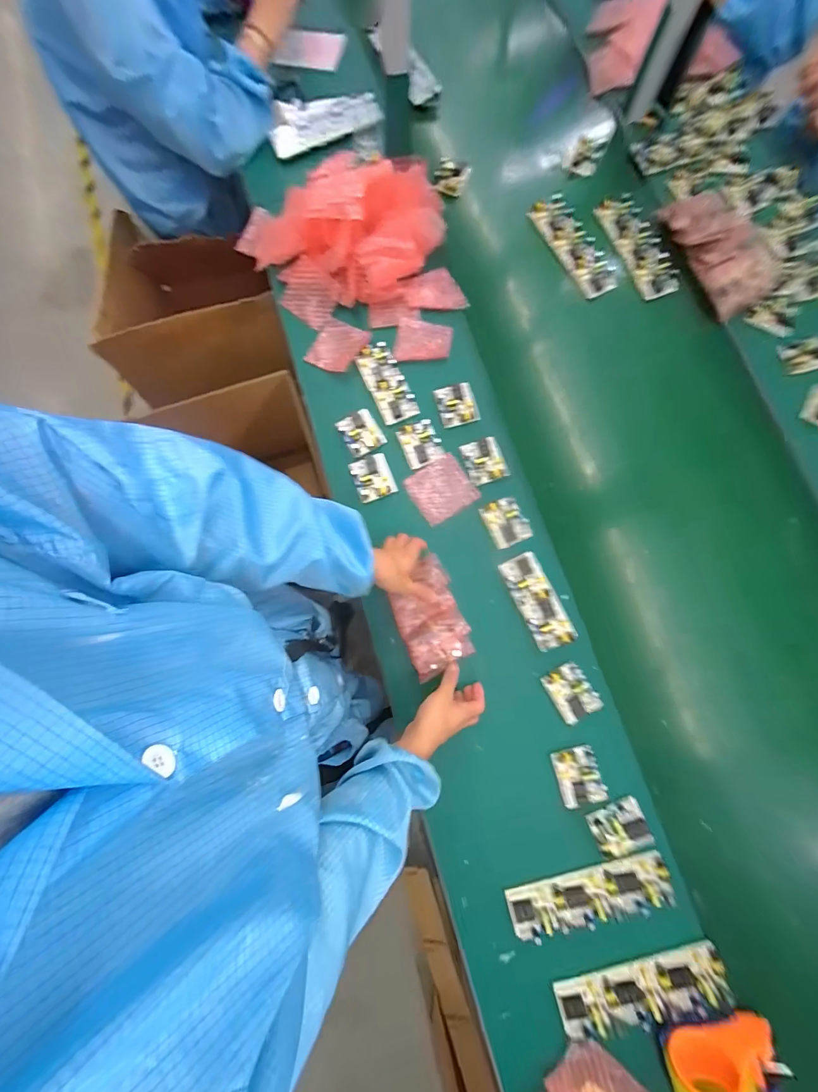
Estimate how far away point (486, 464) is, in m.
0.690
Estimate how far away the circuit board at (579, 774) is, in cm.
60.3
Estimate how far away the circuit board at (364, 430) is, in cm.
71.5
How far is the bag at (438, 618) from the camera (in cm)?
62.4
